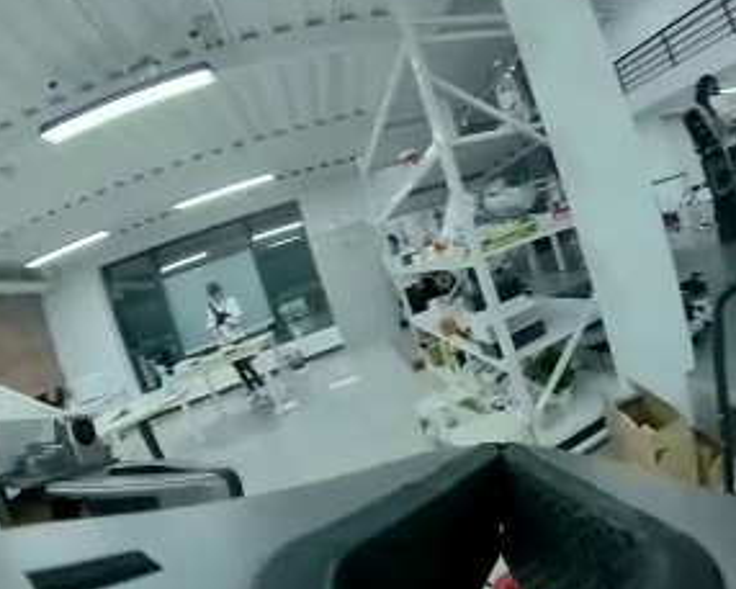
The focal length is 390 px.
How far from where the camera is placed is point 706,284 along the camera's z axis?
192.9 centimetres

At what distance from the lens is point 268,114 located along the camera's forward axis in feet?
12.760

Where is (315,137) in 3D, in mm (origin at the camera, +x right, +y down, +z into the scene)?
(-730, -1939, 4835)

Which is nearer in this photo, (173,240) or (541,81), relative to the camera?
(541,81)

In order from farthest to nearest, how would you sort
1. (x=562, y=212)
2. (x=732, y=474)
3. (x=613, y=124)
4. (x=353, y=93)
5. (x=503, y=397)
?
(x=353, y=93), (x=503, y=397), (x=562, y=212), (x=613, y=124), (x=732, y=474)

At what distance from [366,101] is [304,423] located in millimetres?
3404

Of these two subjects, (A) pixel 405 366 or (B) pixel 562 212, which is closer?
(B) pixel 562 212

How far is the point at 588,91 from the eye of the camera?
43.84 inches

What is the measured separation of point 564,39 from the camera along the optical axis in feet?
3.634

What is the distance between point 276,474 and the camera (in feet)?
9.436

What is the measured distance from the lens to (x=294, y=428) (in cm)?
372.2

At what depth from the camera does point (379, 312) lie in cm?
624.5

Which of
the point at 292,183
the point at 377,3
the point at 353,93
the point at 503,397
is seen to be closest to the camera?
the point at 503,397

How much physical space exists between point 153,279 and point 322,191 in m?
3.041

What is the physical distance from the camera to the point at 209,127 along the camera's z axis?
377.7 centimetres

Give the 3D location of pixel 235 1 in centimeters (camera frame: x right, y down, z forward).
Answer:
(-93.0, -172.9, 210.2)

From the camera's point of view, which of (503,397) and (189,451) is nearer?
(503,397)

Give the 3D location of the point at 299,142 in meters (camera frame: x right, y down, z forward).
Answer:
(-0.913, -1.857, 4.826)

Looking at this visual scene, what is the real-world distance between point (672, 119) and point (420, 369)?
23.066ft

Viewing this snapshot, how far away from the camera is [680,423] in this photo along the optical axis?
3.048 ft

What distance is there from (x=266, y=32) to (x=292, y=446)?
313.7 cm

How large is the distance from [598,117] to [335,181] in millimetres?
5273

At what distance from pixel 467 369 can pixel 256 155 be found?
3.785m
